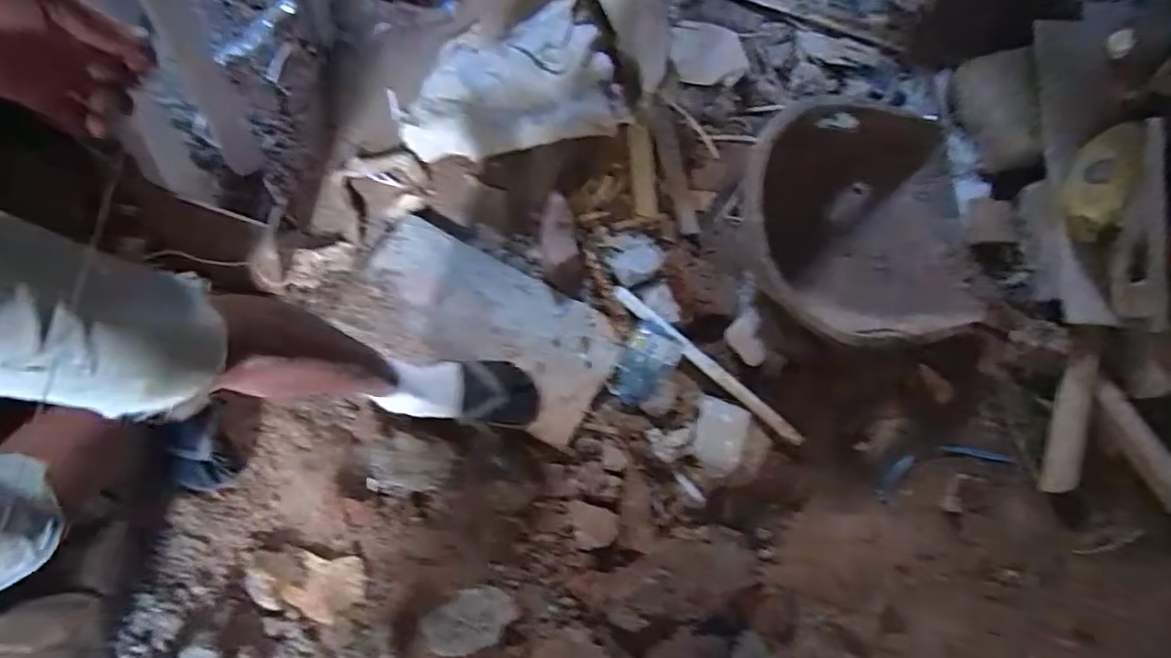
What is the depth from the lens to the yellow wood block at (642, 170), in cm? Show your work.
Edge pixels: (638, 124), (647, 218)
Real span parallel to the image plane ~ 17.5 cm
Span in pixels = sqrt((647 - 638)**2 + (218 - 124)**2) = 94 px
Focal length ~ 580 px
Distance = focal length * real span / span in pixels = 580 * 17.5 / 94 = 108.0 cm
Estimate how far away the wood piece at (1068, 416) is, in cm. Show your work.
Edge pixels: (1084, 355), (1059, 493)
Real span parallel to the image plane ~ 23.3 cm
Span in pixels = sqrt((1084 - 1059)**2 + (493 - 355)**2) = 140 px
Distance = focal length * real span / span in pixels = 580 * 23.3 / 140 = 96.5 cm
